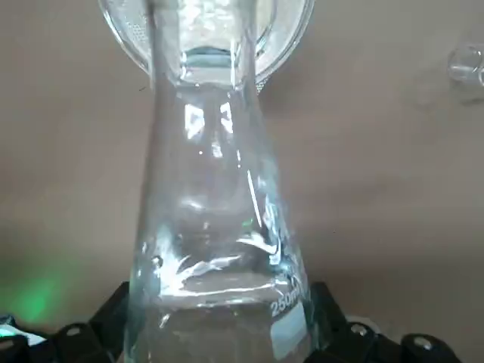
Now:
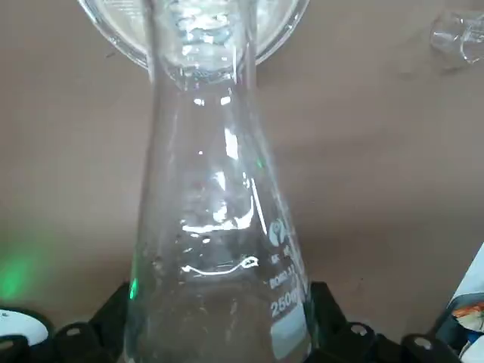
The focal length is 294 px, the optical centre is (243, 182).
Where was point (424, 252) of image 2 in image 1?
[461, 295]
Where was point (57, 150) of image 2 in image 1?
[88, 176]
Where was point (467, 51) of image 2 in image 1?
out of view
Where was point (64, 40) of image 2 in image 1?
[102, 77]
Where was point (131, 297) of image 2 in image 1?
on the gripper
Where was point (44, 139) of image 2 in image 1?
[77, 165]
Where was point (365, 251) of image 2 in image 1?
[393, 290]
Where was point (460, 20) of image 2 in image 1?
[478, 53]
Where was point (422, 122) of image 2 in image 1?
[446, 153]
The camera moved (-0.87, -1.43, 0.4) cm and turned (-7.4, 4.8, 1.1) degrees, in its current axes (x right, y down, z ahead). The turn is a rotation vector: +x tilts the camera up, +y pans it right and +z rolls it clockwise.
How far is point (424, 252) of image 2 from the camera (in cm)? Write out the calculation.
Match in image 1: (461, 295)
Lens distortion: small
Corrected for the turn = (461, 295) rotated by (7.4, -4.8, -1.1) degrees = (419, 245)
Parallax in y = 245 - 252 = -7 px, too small to triangulate
Depth ≈ 62.8 cm
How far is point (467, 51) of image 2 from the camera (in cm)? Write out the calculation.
Match in image 1: out of view, so can't triangulate
Depth ≈ 39.0 cm
